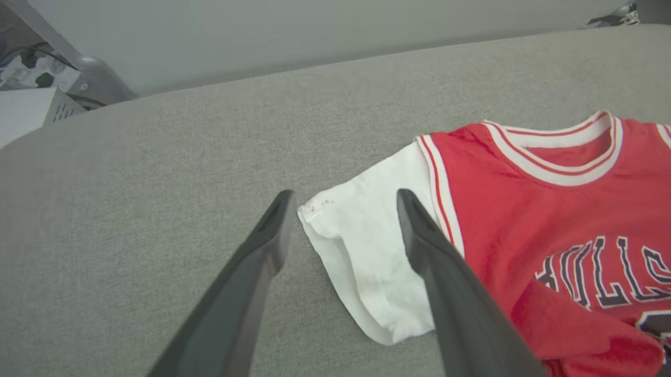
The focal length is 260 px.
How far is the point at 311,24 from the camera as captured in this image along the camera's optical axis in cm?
45.3

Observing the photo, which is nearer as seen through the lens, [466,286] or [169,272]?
[466,286]

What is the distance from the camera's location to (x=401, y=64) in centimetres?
29.4

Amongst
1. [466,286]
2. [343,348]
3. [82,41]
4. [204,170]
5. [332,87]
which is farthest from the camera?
[82,41]

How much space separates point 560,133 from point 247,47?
1.605 ft

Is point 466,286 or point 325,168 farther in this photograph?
point 325,168

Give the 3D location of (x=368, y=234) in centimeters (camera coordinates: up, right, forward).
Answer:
(-4.4, 2.8, 20.5)

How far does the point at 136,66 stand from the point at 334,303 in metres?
0.532

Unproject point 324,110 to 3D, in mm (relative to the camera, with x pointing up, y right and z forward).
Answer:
(69, -10, 254)

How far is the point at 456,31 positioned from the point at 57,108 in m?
0.838

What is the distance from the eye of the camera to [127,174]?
22.1cm

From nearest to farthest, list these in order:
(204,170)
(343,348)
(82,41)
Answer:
1. (343,348)
2. (204,170)
3. (82,41)

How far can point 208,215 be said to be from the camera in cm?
20.7

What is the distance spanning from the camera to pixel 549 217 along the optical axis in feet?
0.689

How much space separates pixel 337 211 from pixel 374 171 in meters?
0.047

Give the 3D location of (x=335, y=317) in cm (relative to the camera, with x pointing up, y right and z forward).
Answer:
(-10.0, 0.1, 18.6)

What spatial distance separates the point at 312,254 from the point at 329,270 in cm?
1.8

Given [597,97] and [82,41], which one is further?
[82,41]

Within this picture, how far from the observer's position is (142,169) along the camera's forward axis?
0.223 m

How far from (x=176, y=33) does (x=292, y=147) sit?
35.3 centimetres

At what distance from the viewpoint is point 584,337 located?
156 mm

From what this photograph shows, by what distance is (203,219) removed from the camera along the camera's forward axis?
0.206 metres

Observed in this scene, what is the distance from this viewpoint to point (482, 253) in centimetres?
20.0
